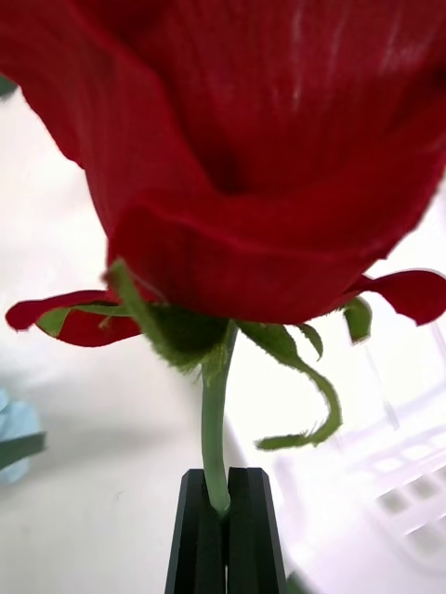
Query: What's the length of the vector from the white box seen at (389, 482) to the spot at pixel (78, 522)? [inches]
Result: 9.7 inches
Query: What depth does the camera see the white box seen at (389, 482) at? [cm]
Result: 27.8 centimetres
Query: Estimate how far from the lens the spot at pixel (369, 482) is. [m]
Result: 0.281 metres
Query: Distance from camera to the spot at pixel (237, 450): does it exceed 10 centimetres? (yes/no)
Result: yes
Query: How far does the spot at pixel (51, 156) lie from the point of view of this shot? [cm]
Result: 28.5 centimetres
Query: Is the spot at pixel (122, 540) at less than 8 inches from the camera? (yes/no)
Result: no
